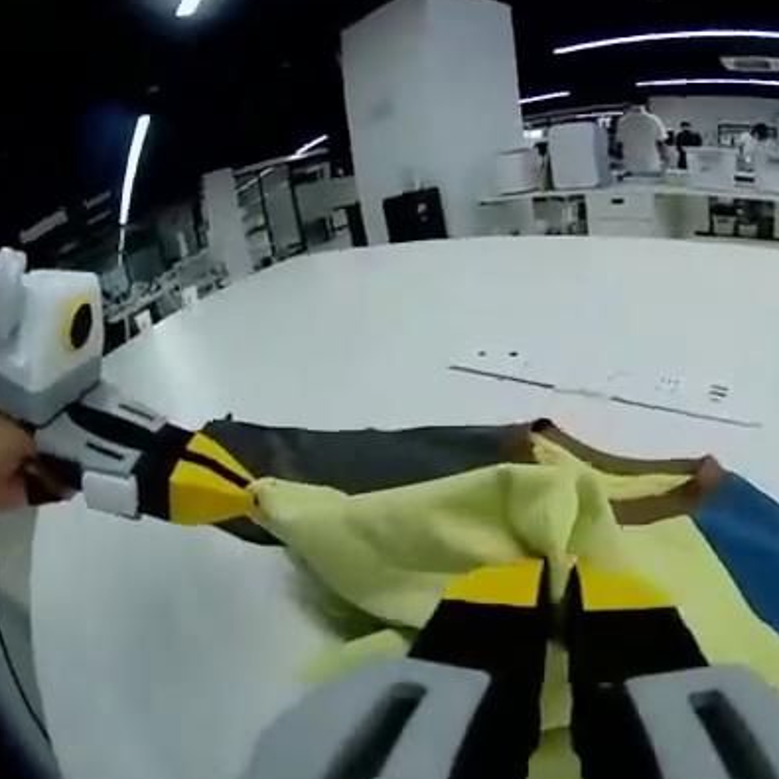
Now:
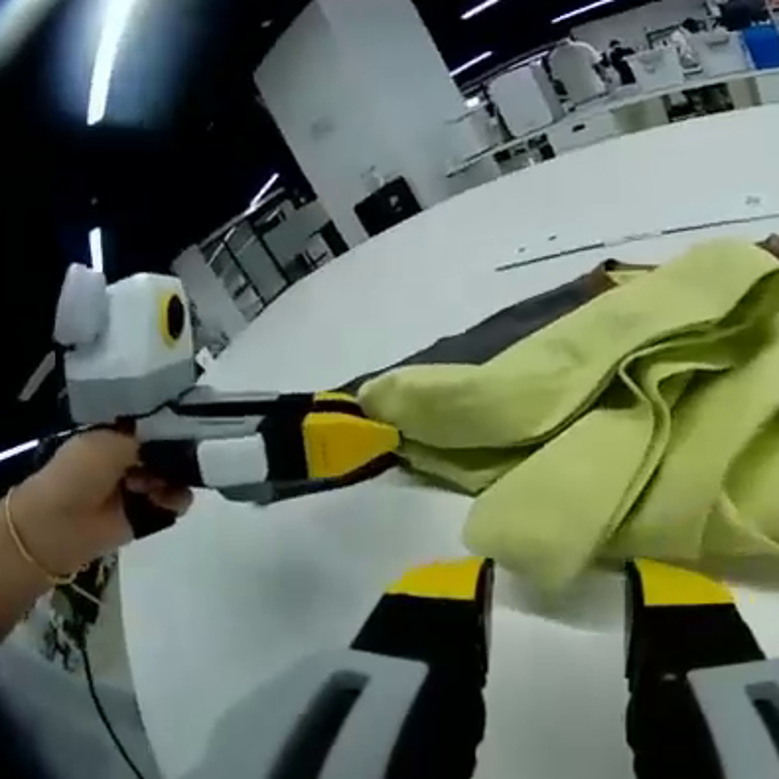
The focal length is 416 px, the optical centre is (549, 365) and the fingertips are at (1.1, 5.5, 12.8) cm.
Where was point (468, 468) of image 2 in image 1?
[326, 596]
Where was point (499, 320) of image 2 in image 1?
[420, 439]
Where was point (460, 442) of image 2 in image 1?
[320, 568]
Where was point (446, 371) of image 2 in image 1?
[316, 496]
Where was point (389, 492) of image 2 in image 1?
[267, 577]
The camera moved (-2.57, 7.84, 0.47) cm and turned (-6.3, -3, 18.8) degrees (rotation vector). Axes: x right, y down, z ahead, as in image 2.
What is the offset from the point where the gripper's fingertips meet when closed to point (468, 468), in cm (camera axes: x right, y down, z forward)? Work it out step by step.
Same point in image 1: (326, 596)
Lens distortion: too large to triangulate
Depth ≈ 18.5 cm
Right of the camera ≈ -3.8 cm
Down from the camera ≈ 4.7 cm
From the fingertips = (right, down, depth) − fingertips = (-3.8, 4.7, 18.5) − (1.1, 5.5, 12.8) = (-4.9, -0.8, 5.7) cm
Would the fingertips close on that exact spot? no
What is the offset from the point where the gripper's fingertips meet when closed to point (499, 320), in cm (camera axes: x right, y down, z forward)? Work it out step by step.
Same point in image 1: (420, 439)
Lens distortion: small
With the camera's turn undone = (420, 439) rotated by (6.3, 3, -18.8) degrees = (468, 425)
Shift in y = 425 − 320 = 105 px
Pixels from centre = 425 − 365 = 60 px
Depth = (focal length × move down − pixels from centre × move ahead) / shift = (416 × 7.84 − 60 × 0.47) / 105 = (3261.44 − 28.2) / 105 = 3233.24 / 105 = 30.8 cm
Right of the camera = (x − centre x) × depth / focal length = (499 − 549) × 30.8 / 416 = -3.7 cm
Down from the camera = (y − centre y) × depth / focal length = (320 − 365) × 30.8 / 416 = -3.3 cm
From the fingertips = (right, down, depth) − fingertips = (-3.7, -3.3, 30.8) − (1.1, 5.5, 12.8) = (-4.8, -8.8, 18.0) cm
Would the fingertips close on that exact spot? no
